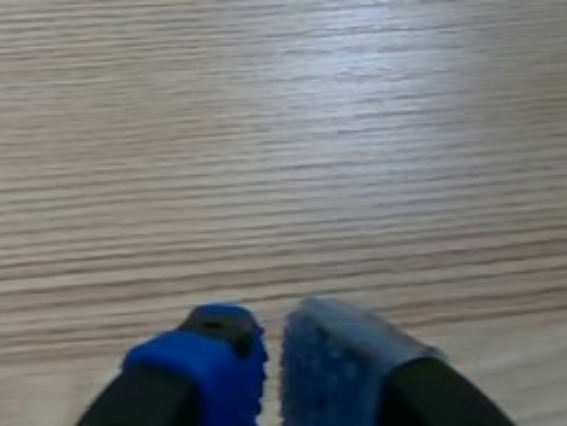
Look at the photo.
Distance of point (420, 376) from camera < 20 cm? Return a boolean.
True
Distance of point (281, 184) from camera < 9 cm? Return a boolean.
False
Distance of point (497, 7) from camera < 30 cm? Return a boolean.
True
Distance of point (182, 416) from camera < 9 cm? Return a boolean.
False
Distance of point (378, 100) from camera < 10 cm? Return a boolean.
False
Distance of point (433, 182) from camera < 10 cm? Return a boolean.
False
